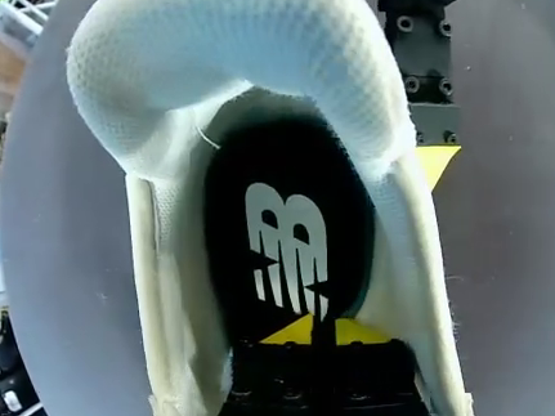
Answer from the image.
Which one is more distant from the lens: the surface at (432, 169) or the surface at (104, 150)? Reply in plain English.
Out of the surface at (432, 169) and the surface at (104, 150), the one further from the camera is the surface at (104, 150).
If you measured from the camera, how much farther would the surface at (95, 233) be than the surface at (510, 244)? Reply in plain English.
Relative to the camera, the surface at (95, 233) is deeper than the surface at (510, 244) by 4.3 centimetres.
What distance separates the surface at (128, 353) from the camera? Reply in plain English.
Measured from the camera, the surface at (128, 353) is 15.3 centimetres away.
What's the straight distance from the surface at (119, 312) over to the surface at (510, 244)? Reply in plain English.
The distance from the surface at (119, 312) to the surface at (510, 244) is 25.4 centimetres.
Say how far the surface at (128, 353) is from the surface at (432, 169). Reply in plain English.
The real-world distance between the surface at (128, 353) and the surface at (432, 169) is approximately 21.1 centimetres.
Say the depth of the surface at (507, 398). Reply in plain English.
The scene depth at the surface at (507, 398) is 10.7 centimetres.
